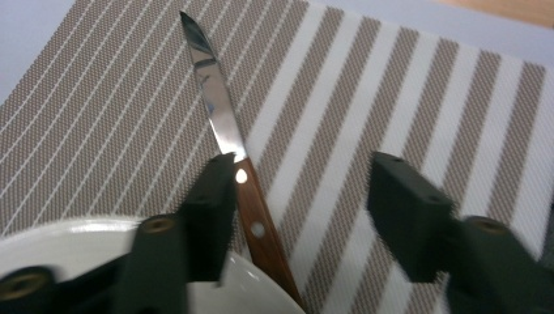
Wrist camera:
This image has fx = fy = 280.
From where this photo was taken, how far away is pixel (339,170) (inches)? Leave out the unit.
5.8

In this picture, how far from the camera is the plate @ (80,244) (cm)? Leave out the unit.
11.3

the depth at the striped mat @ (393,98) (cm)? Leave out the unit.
15.5

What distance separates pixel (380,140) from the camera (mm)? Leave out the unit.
150

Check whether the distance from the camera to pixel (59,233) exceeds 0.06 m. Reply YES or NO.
YES.

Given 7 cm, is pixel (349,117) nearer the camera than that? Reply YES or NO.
NO.

